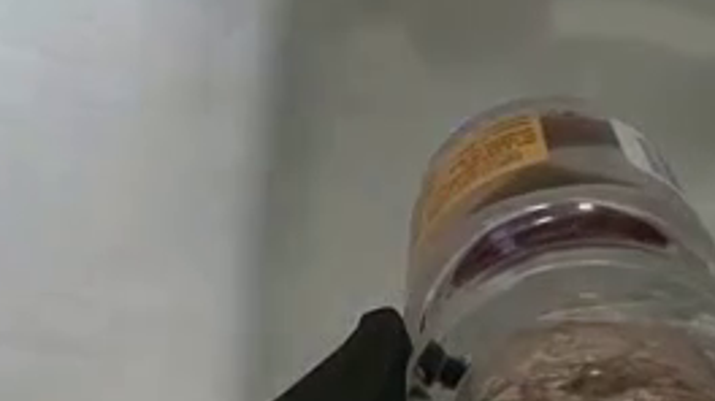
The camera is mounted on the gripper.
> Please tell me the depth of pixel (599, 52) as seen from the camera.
7.5 in
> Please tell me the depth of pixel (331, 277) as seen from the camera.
8.7 in
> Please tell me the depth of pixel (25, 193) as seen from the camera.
8.6 in
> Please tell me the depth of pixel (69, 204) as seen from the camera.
8.6 in
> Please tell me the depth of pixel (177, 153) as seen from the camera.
8.3 in
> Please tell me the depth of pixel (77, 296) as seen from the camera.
9.0 in
